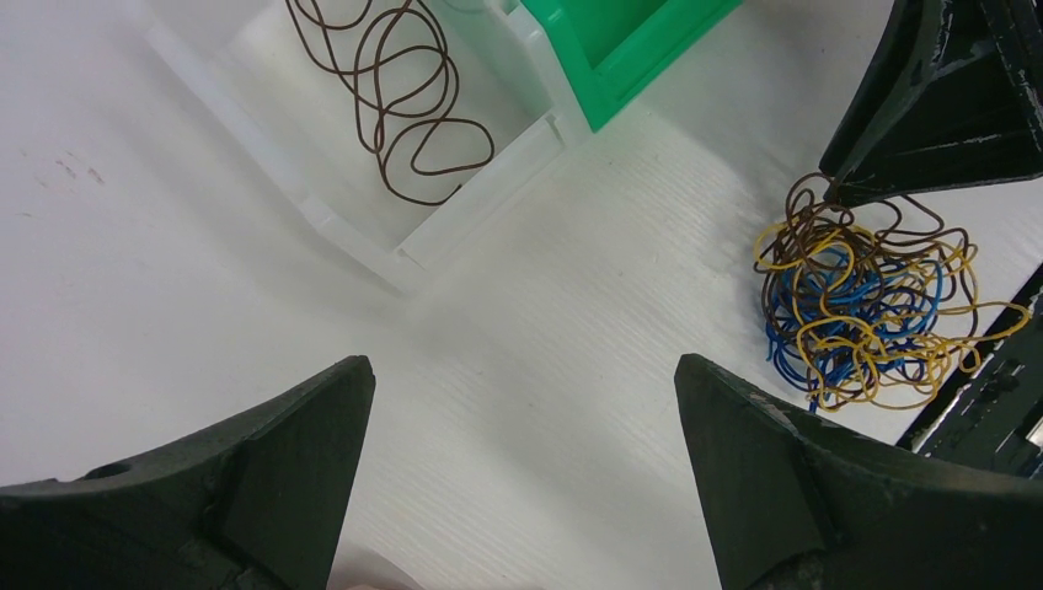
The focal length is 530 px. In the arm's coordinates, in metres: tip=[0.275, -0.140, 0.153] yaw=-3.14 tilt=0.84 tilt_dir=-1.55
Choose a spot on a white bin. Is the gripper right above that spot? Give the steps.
White bin: pixel (226, 42)
Spot straight below the gripper: (530, 320)
Offset right in the image ≈ -0.160 m
Offset up in the image ≈ 0.149 m
Image right, in the arm's axes = (cos(yaw), sin(yaw)) = (cos(-3.14), sin(-3.14)) = (-1.000, -0.002)
Image up, in the arm's axes = (-sin(yaw), cos(yaw)) = (0.002, -1.000)
Move = offset right · image right + offset up · image up = -0.160 · (-1.000, -0.002) + 0.149 · (0.002, -1.000) = (0.160, -0.149) m
Target = tip + move = (0.275, -0.140) + (0.160, -0.149) = (0.435, -0.289) m
Distance to move = √(0.160² + (-0.149)²) = 0.219 m
Lined up (within 0.02 m)? 0.219 ≥ 0.02, so no
